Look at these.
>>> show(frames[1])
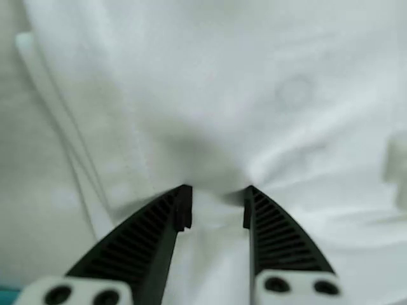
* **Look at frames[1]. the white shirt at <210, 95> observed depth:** 12.1 cm
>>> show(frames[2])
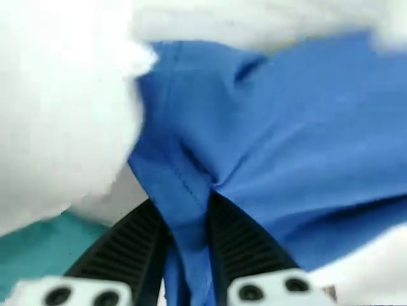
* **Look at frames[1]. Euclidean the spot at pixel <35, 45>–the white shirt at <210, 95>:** 6.8 cm
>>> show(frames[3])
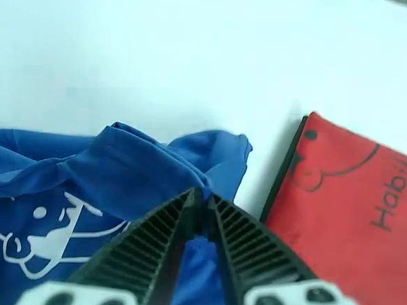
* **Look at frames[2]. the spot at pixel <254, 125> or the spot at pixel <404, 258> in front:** The spot at pixel <254, 125>
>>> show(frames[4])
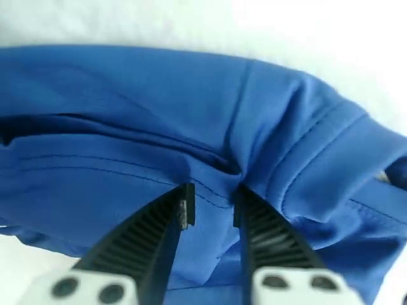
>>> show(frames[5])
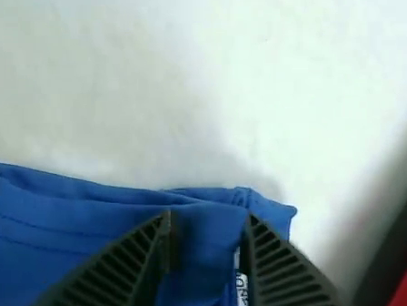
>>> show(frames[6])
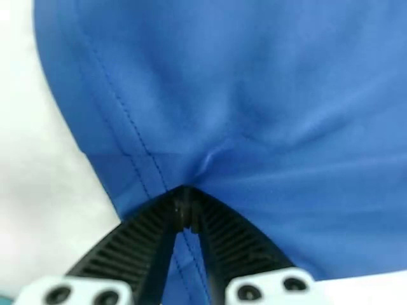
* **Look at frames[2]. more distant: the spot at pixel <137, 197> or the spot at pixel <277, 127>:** The spot at pixel <137, 197>
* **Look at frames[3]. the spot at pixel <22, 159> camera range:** 23.9 cm
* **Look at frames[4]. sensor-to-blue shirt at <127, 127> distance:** 12.9 cm
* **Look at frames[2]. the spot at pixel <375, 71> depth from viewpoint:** 11.2 cm
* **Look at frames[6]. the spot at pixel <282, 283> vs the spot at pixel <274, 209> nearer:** The spot at pixel <282, 283>
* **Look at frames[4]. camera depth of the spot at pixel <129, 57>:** 11.0 cm
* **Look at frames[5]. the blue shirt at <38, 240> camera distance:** 13.3 cm
